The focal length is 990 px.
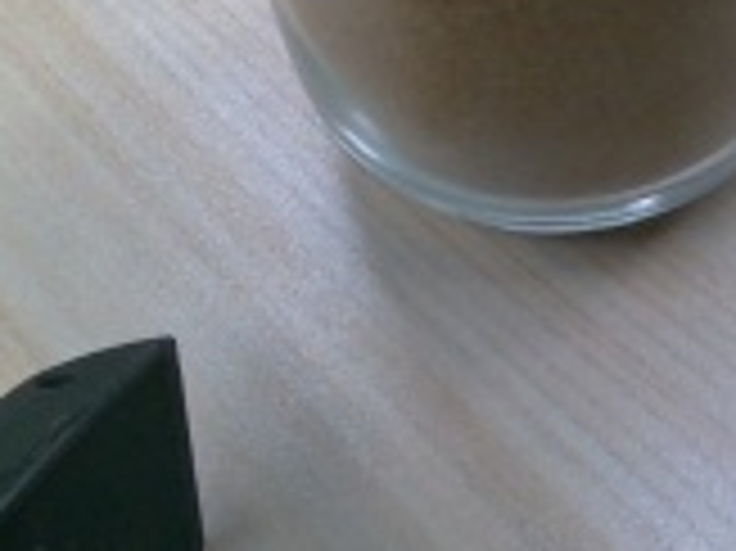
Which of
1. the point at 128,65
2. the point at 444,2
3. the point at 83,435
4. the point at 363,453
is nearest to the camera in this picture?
the point at 83,435

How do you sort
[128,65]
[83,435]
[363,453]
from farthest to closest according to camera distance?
[128,65], [363,453], [83,435]

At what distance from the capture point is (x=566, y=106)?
0.119 meters

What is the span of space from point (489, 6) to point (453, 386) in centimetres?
5.7

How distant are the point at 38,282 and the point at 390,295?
0.178 ft

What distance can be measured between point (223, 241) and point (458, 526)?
59 millimetres

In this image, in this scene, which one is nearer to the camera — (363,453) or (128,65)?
(363,453)

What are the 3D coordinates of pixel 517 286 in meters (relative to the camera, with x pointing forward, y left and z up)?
(0.147, -0.023, -0.002)

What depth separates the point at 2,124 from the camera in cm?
18.0

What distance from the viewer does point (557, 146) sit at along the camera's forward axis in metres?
0.127

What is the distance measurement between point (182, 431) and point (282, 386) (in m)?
0.047

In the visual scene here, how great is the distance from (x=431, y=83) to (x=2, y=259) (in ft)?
0.264

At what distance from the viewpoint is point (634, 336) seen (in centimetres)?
14.0

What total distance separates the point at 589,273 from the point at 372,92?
1.68 inches

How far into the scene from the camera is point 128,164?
17.2 cm

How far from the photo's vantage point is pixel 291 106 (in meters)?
0.172

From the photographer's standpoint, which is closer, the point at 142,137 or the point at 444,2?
the point at 444,2

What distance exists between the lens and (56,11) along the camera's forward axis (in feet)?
0.624

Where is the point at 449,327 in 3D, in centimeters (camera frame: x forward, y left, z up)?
(14.7, -1.3, -0.8)

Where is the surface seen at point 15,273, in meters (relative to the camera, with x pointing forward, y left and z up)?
(0.166, 0.052, 0.000)

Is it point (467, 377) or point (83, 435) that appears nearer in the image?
point (83, 435)

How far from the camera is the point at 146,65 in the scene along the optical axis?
181mm

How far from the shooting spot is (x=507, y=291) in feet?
0.484
